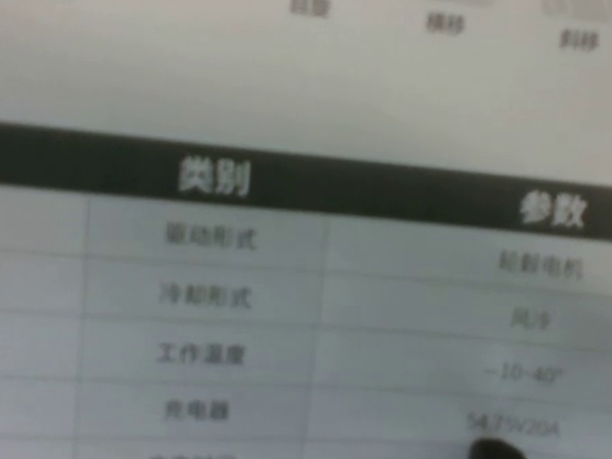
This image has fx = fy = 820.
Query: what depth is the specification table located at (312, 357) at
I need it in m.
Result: 0.111 m
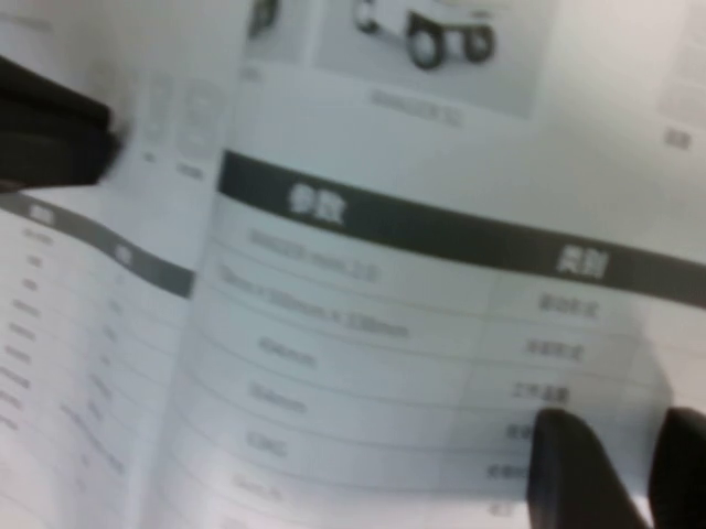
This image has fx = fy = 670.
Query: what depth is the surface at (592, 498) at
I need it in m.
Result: 0.087 m
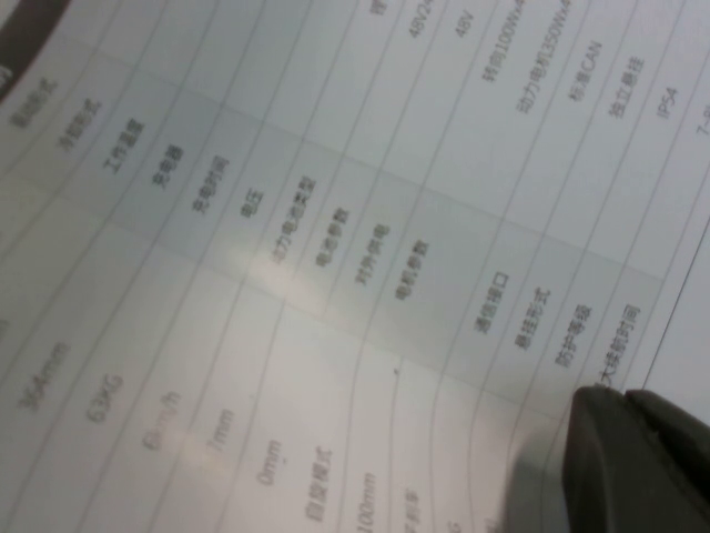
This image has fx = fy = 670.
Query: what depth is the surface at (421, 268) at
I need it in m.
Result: 0.117 m
